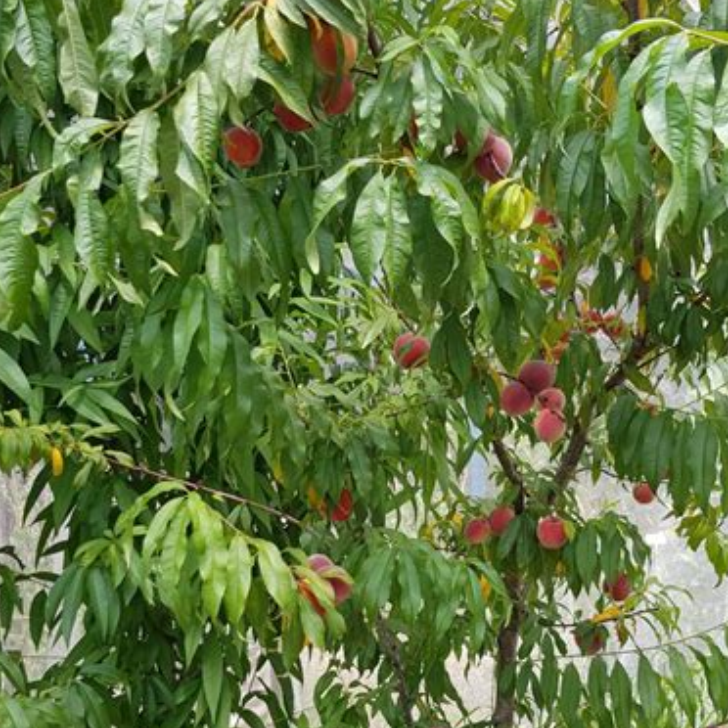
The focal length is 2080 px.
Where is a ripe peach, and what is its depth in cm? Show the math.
Pixel: (333, 49)
Opposite edges: (314, 22), (349, 71)
Size in the image = sqrt((349 - 314)^2 + (71 - 22)^2) = 60 px
Real size ≈ 5.6 cm
Depth = focal length * real size / size in the image = 2080 * 5.6 / 60 = 194.1 cm
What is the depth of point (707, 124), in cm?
179.4
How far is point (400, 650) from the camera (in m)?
2.810
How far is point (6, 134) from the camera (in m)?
2.538
